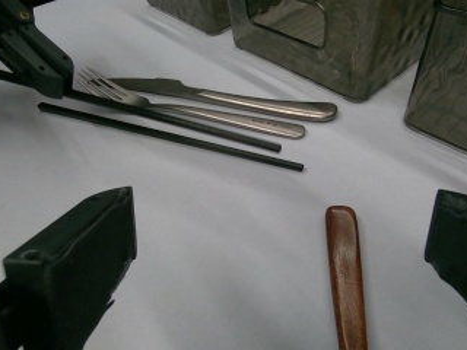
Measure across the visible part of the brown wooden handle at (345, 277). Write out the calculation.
Real size ≈ 1.3 cm
Endpoints: (332, 279), (361, 276)
Size in the image = √((361 − 332)² + (279 − 276)²) = 29 px
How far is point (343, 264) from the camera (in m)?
0.148
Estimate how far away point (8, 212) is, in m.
0.205
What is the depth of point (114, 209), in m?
0.073
